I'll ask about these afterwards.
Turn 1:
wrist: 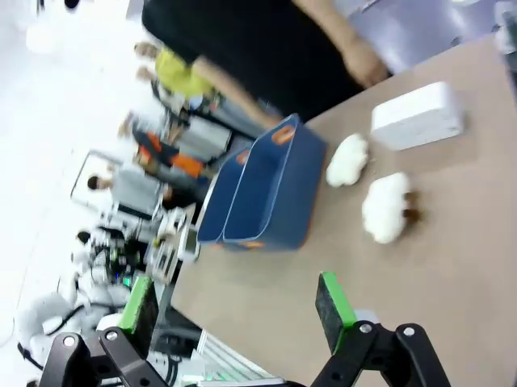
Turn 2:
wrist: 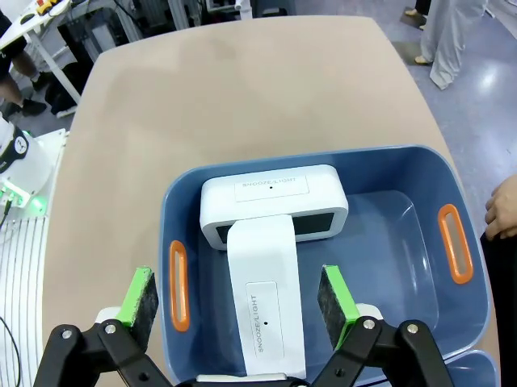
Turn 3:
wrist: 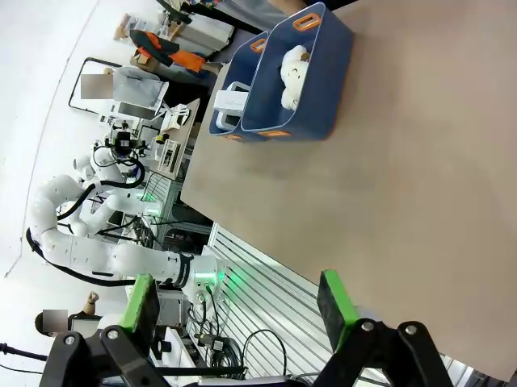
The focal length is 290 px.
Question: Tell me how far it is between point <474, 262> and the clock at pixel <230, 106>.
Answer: 61.7 cm

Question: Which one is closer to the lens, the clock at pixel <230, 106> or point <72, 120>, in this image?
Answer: the clock at pixel <230, 106>

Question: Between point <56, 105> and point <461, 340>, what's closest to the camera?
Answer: point <461, 340>

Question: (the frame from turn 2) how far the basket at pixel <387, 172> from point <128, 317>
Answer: 28.1 cm

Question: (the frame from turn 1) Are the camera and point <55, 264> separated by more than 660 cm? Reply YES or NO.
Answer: NO

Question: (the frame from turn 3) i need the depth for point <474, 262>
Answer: 26.1 cm

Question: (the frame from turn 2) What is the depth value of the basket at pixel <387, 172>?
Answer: 29.4 cm

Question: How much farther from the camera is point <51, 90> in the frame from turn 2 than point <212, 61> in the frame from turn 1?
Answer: 67.3 cm

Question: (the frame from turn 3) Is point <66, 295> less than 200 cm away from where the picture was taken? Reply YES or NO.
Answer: NO

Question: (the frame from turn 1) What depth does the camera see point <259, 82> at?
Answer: 76.8 cm

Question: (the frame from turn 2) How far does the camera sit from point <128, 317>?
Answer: 9.8 cm

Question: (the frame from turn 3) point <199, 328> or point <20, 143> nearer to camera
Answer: point <199, 328>

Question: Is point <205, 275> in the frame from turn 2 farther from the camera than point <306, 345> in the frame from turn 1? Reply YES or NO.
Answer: NO

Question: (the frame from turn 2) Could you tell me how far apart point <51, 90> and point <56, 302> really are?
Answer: 171.0 cm

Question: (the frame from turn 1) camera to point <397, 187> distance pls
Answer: 36.9 cm

